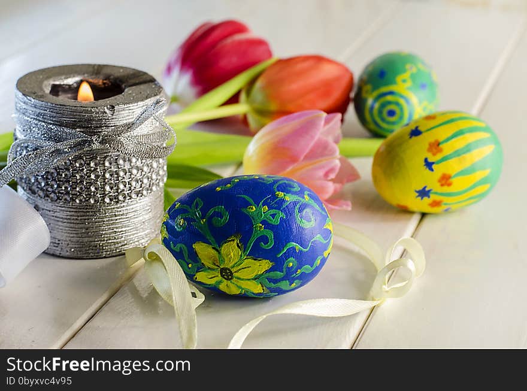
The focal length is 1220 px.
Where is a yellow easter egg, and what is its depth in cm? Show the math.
Pixel: (438, 163)
Opposite edges: (373, 179), (500, 147)
Apparent span = √((500 − 373)² + (179 − 147)²) = 131 px
Physical span ≈ 5.3 cm
Distance from the camera = focal length × physical span ÷ apparent span = 1220 × 5.3 ÷ 131 = 49.4 cm
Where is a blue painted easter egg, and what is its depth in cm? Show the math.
Pixel: (250, 235)
Opposite edges: (161, 233), (332, 237)
Apparent span = √((332 − 161)² + (237 − 233)²) = 171 px
Physical span ≈ 6.0 cm
Distance from the camera = focal length × physical span ÷ apparent span = 1220 × 6.0 ÷ 171 = 42.8 cm
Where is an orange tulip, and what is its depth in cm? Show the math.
Pixel: (297, 89)
Opposite edges: (241, 102), (353, 76)
Apparent span = √((353 − 241)² + (102 − 76)²) = 115 px
Physical span ≈ 5.4 cm
Distance from the camera = focal length × physical span ÷ apparent span = 1220 × 5.4 ÷ 115 = 57.3 cm
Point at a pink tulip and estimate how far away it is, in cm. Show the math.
Pixel: (304, 153)
Opposite edges: (257, 133), (358, 177)
Apparent span = √((358 − 257)² + (177 − 133)²) = 110 px
Physical span ≈ 4.4 cm
Distance from the camera = focal length × physical span ÷ apparent span = 1220 × 4.4 ÷ 110 = 48.8 cm
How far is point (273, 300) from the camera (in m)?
0.444
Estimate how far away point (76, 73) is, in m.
0.470
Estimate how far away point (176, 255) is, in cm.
43.0
